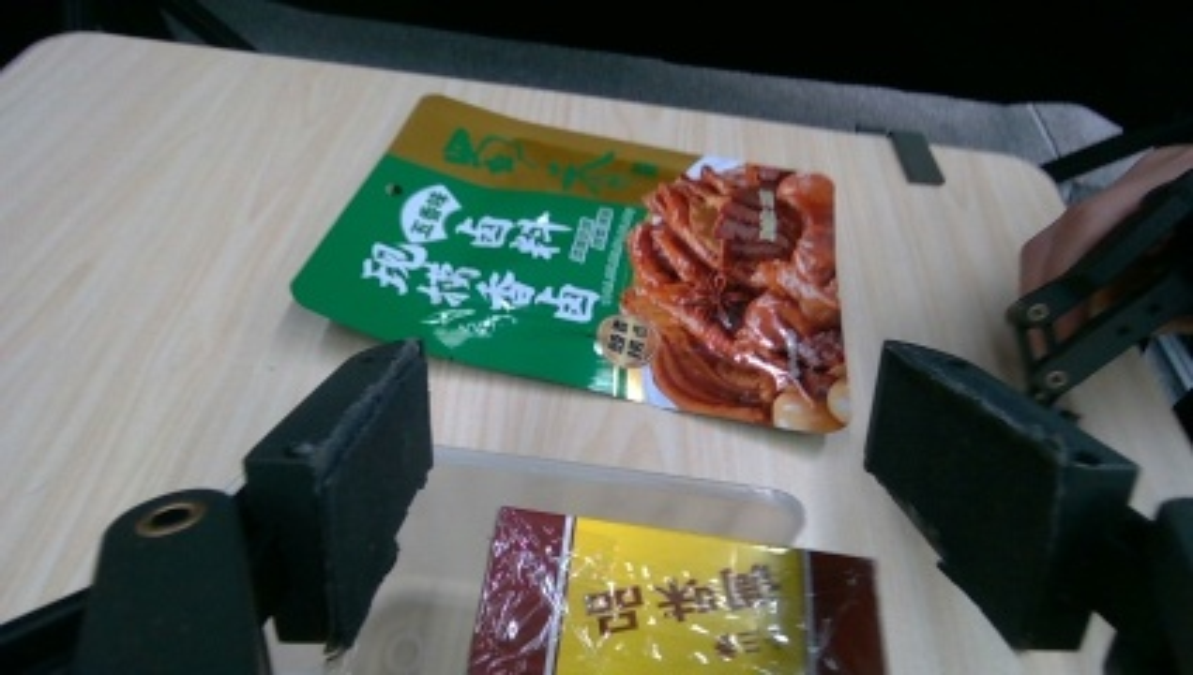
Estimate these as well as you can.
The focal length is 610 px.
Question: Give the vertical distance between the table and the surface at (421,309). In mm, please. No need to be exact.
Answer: 15 millimeters

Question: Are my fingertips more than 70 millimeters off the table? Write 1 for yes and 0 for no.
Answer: 1

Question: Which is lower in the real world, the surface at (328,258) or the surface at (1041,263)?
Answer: The surface at (328,258)

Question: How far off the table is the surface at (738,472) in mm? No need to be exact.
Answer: 0 millimeters

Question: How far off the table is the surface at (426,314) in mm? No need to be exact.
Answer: 15 millimeters

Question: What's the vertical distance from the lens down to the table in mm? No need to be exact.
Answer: 217 millimeters

